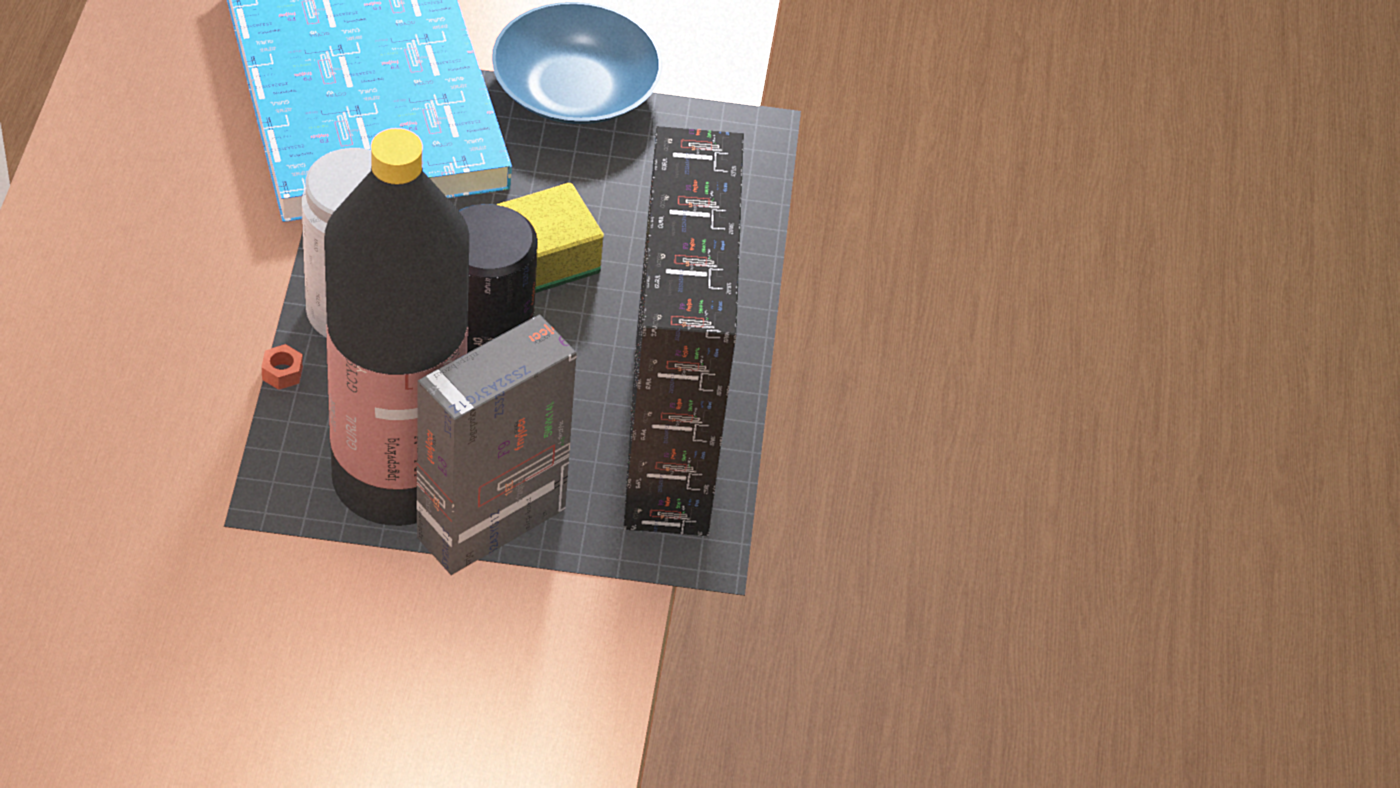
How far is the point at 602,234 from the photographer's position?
2.00m

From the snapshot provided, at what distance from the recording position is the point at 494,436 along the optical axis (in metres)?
1.76

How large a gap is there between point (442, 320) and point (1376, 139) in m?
1.74

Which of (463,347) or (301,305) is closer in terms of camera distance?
(463,347)

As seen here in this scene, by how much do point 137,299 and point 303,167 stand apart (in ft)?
0.51

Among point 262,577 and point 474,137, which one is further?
point 474,137

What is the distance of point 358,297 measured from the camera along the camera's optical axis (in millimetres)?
1701

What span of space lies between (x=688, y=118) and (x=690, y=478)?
1.300 feet

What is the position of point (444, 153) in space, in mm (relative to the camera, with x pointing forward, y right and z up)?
(2053, -185, 174)

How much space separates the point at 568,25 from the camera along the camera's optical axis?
2.16m

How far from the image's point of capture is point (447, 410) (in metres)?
1.72

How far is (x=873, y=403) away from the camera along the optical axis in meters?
2.88

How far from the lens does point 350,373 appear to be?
69.34 inches

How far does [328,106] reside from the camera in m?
2.07

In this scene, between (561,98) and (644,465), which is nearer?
(644,465)

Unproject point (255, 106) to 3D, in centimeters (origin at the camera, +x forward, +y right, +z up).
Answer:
(210.2, -33.0, 21.3)

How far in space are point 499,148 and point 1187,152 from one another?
4.239 feet
